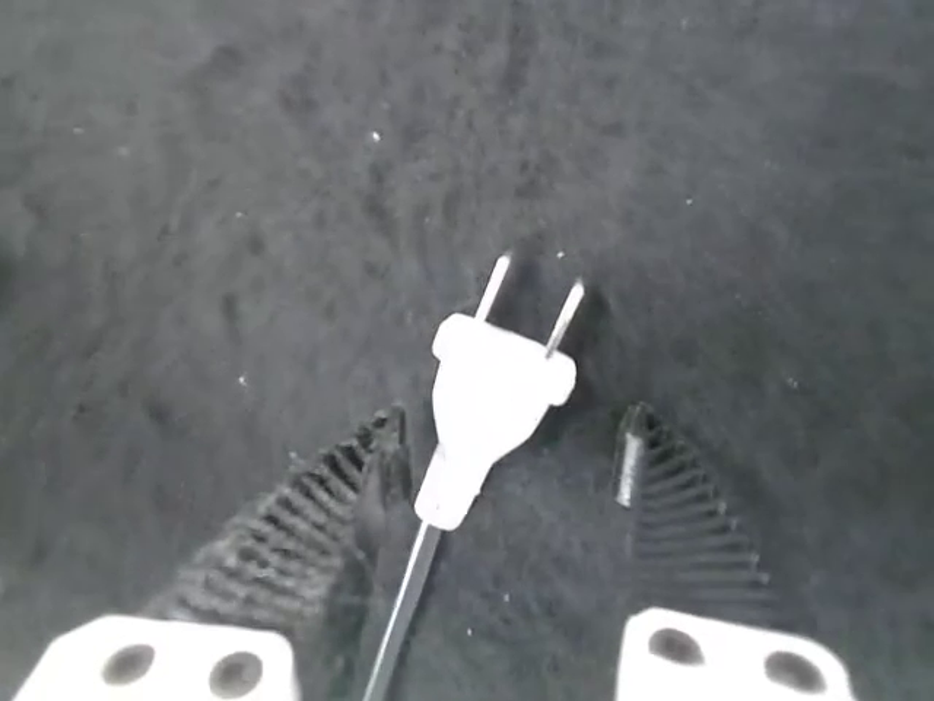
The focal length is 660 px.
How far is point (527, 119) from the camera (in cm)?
11.3
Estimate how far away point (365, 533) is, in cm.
10.3
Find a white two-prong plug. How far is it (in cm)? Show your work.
Location: (501, 378)
Opposite edges: (434, 388), (564, 402)
Apparent size = √((564 - 434)² + (402 - 388)²) = 131 px
True size ≈ 2.4 cm
Depth = focal length · true size / apparent size = 660 · 2.4 / 131 = 12.1 cm
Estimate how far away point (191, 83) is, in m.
0.121
